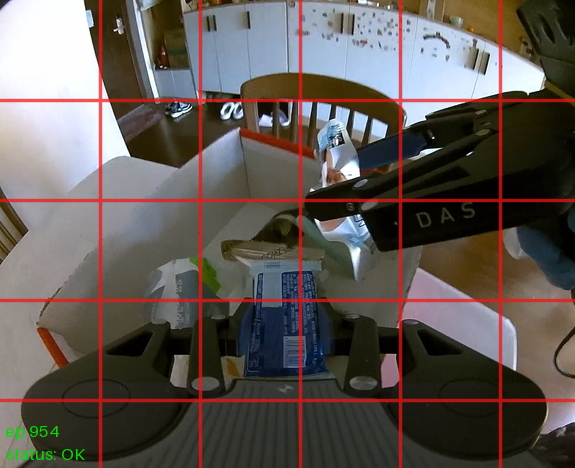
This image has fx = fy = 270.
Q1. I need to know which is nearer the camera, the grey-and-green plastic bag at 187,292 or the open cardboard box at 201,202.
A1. grey-and-green plastic bag

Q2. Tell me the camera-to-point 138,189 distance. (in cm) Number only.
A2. 39.0

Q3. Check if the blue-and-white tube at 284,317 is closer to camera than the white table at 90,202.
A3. Yes

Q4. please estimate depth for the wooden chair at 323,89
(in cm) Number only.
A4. 61.8

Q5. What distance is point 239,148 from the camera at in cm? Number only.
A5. 28.7

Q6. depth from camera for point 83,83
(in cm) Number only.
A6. 72.9

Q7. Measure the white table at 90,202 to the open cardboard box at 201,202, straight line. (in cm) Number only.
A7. 27.7

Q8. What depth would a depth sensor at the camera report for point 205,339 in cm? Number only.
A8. 8.3

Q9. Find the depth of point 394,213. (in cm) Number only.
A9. 8.2

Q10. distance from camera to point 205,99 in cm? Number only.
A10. 232.3

